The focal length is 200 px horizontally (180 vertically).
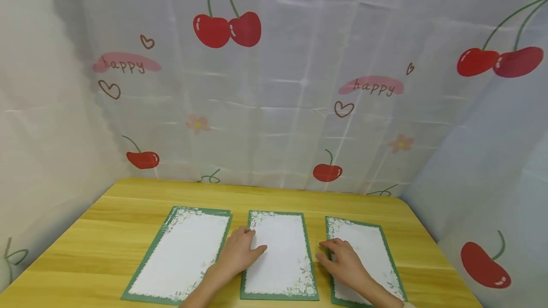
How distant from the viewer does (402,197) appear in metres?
0.729

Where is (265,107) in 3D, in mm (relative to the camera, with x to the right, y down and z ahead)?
(-19, -137, 541)

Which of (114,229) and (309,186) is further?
(309,186)

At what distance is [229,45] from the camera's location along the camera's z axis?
45.3 centimetres

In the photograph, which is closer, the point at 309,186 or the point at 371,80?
the point at 371,80

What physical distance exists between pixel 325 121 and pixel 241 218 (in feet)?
1.284

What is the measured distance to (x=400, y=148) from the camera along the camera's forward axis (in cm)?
62.1

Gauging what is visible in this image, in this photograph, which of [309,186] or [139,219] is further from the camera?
[309,186]

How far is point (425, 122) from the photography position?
567 mm

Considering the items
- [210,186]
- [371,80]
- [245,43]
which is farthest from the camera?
[210,186]

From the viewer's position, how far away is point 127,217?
0.569 meters

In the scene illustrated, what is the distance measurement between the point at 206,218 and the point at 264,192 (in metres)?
0.212

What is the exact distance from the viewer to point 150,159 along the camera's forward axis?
66.4 cm

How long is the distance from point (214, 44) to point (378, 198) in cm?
72.4

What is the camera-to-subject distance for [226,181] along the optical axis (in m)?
0.709

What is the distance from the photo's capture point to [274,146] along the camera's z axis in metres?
0.620

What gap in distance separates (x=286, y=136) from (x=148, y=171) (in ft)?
1.606

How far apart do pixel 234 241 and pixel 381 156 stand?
510 mm

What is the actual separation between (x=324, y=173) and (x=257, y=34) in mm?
480

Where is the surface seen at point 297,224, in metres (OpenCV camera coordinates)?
(0.075, 0.230, 0.599)

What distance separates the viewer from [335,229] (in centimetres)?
59.6

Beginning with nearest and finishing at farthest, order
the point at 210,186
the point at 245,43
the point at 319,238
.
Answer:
the point at 245,43
the point at 319,238
the point at 210,186

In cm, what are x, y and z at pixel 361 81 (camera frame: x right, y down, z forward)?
(21.9, -19.7, 50.2)
